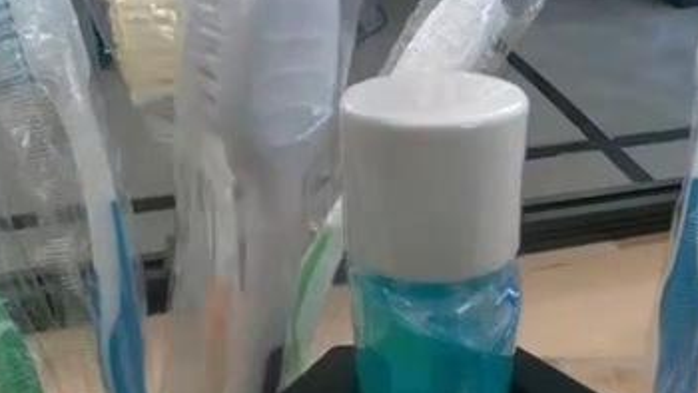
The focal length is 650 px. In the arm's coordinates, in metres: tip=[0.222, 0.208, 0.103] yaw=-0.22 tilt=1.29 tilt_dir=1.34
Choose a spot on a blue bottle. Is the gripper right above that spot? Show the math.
Blue bottle: at (429, 372)
Going straight down, the gripper lands at: (428, 369)
Error right in the image ≈ -0.004 m
Error up in the image ≈ -0.022 m
Image right, in the arm's axes = (cos(yaw), sin(yaw)) = (cos(-0.22), sin(-0.22)) = (0.976, -0.218)
Image up, in the arm's axes = (-sin(yaw), cos(yaw)) = (0.218, 0.976)
Move = error right × image right + error up × image up = -0.004 × (0.976, -0.218) + (-0.022) × (0.218, 0.976) = (-0.009, -0.021) m
Target = tip + move = (0.222, 0.208) + (-0.009, -0.021) = (0.213, 0.187) m
Distance to move = √((-0.009)² + (-0.021)²) = 0.023 m
Lined up (within 0.02 m)? 0.023 ≥ 0.02, so no
